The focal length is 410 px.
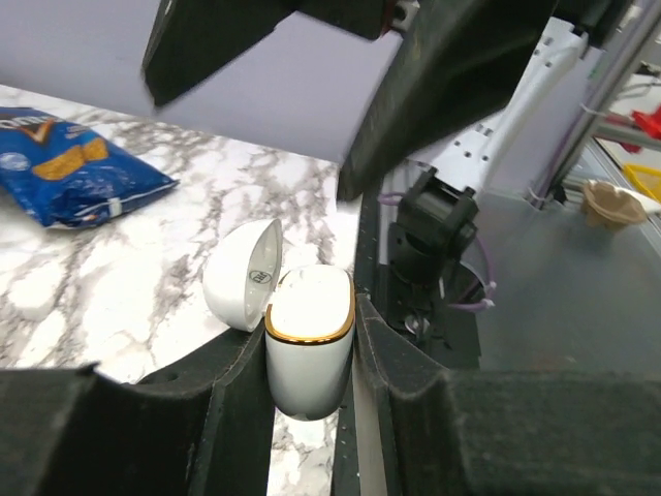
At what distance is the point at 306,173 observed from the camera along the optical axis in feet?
2.235

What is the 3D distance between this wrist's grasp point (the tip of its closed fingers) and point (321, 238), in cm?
42.2

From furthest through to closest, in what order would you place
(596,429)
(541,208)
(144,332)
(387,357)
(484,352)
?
(541,208) → (484,352) → (144,332) → (387,357) → (596,429)

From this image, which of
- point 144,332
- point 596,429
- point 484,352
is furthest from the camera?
point 484,352

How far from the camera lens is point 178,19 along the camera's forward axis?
0.373ft

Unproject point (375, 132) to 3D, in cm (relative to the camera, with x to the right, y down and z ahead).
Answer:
(1.0, -2.9, 9.7)

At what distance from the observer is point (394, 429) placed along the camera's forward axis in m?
0.049

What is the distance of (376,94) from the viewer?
0.096 metres

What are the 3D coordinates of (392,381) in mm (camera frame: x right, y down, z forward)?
(11, 23, 72)

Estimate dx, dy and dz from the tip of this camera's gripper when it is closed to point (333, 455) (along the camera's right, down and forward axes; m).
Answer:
(0.006, 0.161, 0.209)

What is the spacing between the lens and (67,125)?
1.890ft

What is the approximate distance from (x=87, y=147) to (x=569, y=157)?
75.3 centimetres

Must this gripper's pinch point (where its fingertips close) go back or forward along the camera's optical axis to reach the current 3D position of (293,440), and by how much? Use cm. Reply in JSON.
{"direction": "forward", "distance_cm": 21.2}

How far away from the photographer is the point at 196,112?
2.398 ft

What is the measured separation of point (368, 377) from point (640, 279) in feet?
2.469

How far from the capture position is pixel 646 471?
0.095 feet

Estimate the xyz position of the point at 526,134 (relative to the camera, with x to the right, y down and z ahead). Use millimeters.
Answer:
(332, -203, 691)

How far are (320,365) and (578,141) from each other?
2.403 feet

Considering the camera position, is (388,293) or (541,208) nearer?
(388,293)

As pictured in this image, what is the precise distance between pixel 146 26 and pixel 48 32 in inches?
7.03

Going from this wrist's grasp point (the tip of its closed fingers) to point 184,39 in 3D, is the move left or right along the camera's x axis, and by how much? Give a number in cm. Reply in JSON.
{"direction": "left", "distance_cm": 3.8}

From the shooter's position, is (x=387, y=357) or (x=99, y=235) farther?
(x=99, y=235)

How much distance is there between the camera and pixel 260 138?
0.753m

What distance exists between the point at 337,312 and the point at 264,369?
2.3 cm

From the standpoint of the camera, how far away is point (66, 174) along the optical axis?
0.513 meters

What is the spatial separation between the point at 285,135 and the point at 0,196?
17.10 inches

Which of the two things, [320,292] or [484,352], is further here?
[484,352]
